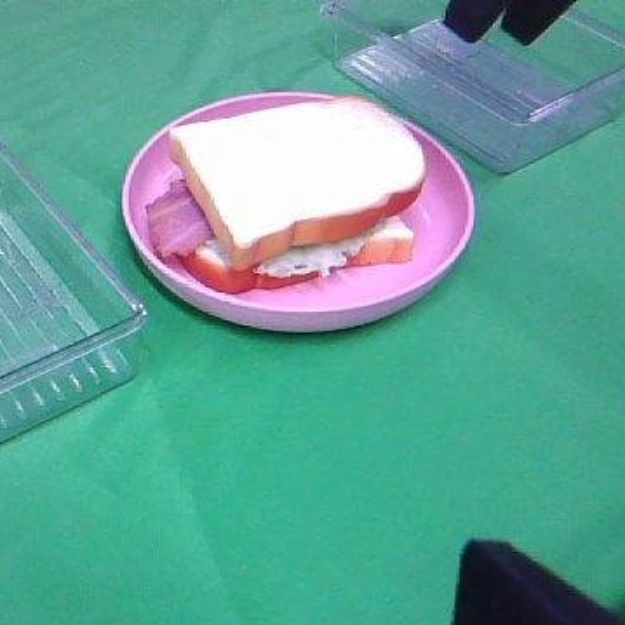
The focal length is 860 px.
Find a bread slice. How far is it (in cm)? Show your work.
Location: (282, 178)
Edges: (198, 200), (413, 136)
Apparent span = sqrt((413 - 198)^2 + (200 - 136)^2) = 224 px
True span: about 13.9 cm
Depth = focal length * true span / apparent span = 860 * 13.9 / 224 = 53.4 cm
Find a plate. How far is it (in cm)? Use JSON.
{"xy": [352, 296], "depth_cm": 49.7}
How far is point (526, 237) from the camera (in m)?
0.537
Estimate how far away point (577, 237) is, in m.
0.537
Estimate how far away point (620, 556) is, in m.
0.395
